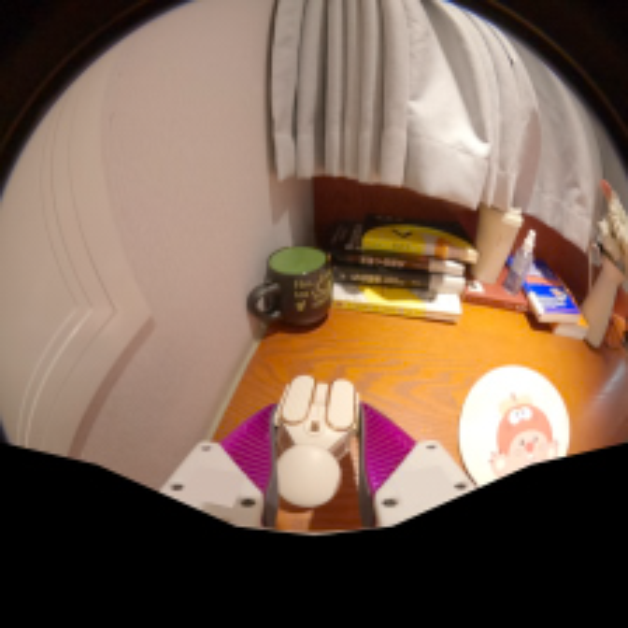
**Question:** Ignore everything else; how wide is the dark mug? A rough figure will do.
**Answer:** My estimate is 92 mm.

**Question:** Along the viewing direction, how far away is the white cup? A rough figure will do.
**Answer:** 314 mm from the camera.

**Question:** From this vantage point, how far off is the dark mug? A rough figure will do.
**Answer:** Roughly 296 mm.

**Question:** Compute the norm of the vector from the dark mug @ (298, 287) to the white cup @ (497, 231). A rough figure will do.
**Answer:** It comes to 351 mm.

